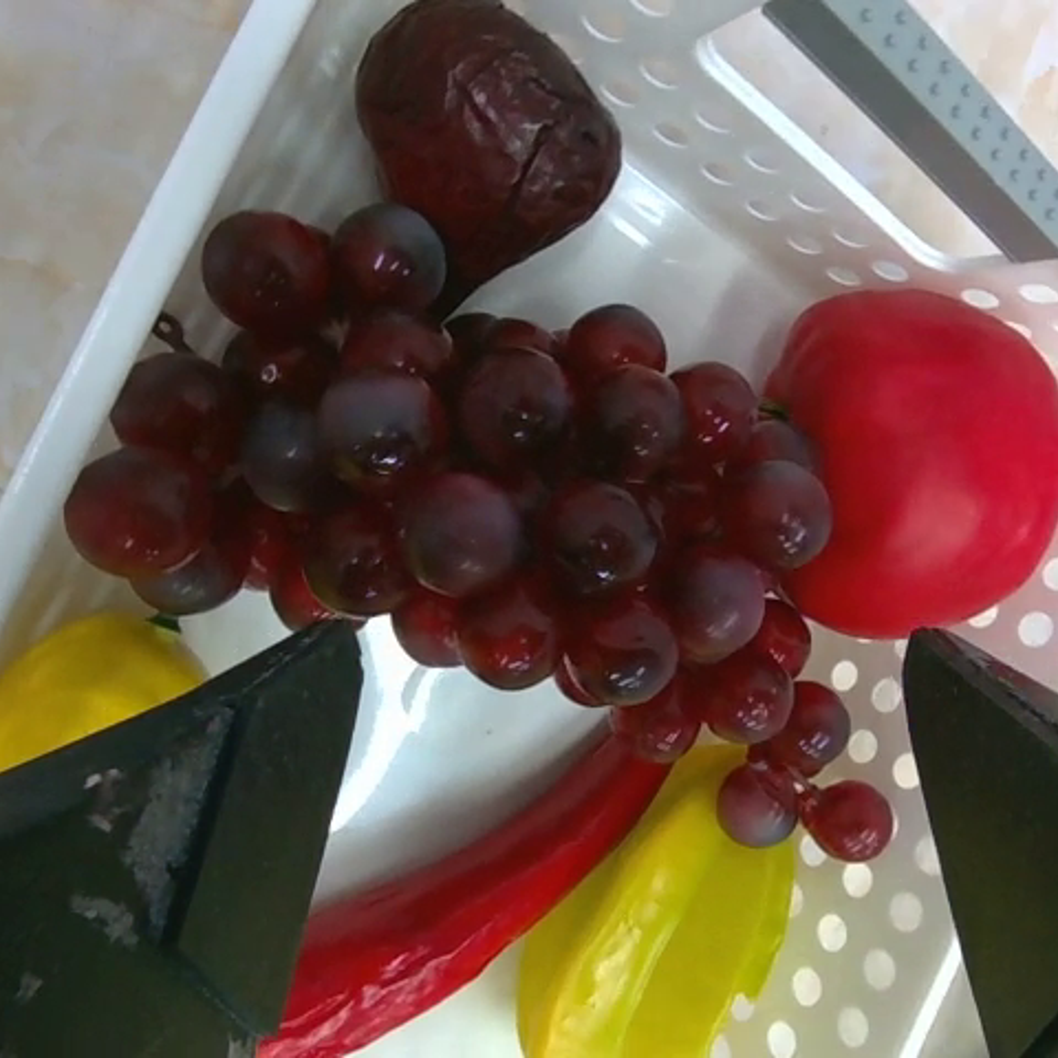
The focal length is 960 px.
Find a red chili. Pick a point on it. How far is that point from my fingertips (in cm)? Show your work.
Where the fingertips would meet: pixel (623, 653), depth: about 14.9 cm
Red chili: pixel (404, 942), depth: about 20.5 cm
Ahead = object depth - fingertip depth = 20.5 - 14.9 = 5.6 cm
Right of the fingertips: about -4.7 cm
Down from the fingertips: about 7.0 cm
Total distance = sqrt(ahead^2 + right^2 + down^2) = sqrt(5.6^2 + (-4.7)^2 + 7.0^2) = 10.1 cm
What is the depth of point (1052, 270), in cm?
19.9
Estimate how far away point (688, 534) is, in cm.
17.6
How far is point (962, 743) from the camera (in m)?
0.122
